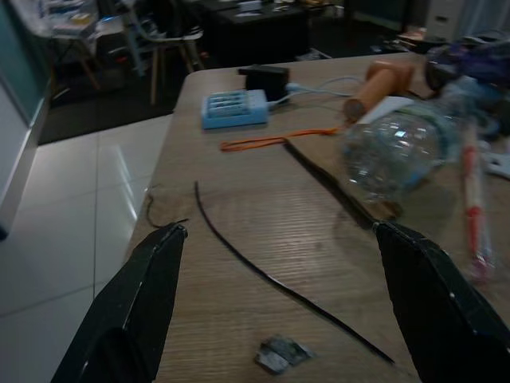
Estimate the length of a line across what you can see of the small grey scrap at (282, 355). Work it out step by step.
Physical size ≈ 2.3 cm
Edge pixels: (261, 344), (297, 364)
Apparent size = √((297 − 261)² + (364 − 344)²) = 41 px
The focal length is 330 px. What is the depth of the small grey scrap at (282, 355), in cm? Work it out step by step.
Depth = focal length × physical size / apparent size = 330 × 2.3 / 41 = 18.5 cm
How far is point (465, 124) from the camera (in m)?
0.349
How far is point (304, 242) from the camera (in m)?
0.249
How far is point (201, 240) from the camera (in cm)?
25.8
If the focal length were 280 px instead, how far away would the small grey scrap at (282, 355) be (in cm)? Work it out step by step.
Depth = focal length × physical size / apparent size = 280 × 2.3 / 41 = 15.7 cm
